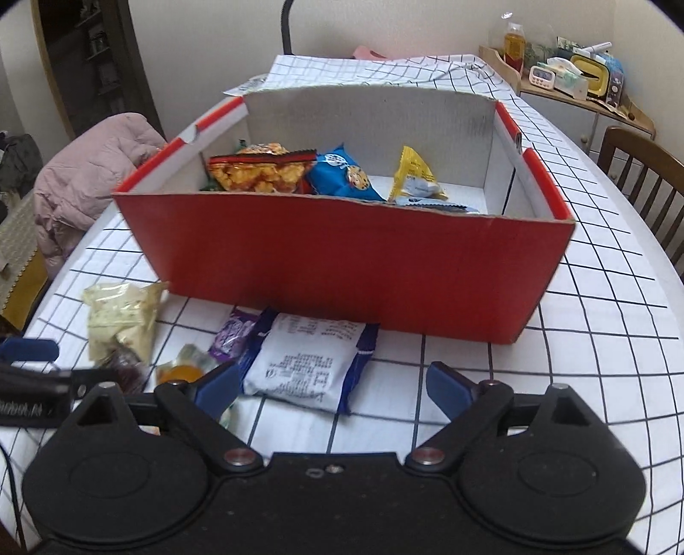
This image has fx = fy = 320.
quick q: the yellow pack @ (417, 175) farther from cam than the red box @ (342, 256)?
Yep
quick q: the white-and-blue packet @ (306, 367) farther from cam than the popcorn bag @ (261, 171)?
Nope
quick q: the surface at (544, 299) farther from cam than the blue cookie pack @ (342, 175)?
Nope
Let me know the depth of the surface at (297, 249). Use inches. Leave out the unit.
6.6
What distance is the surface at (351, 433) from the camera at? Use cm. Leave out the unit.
17.2
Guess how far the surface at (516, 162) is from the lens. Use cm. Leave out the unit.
19.2
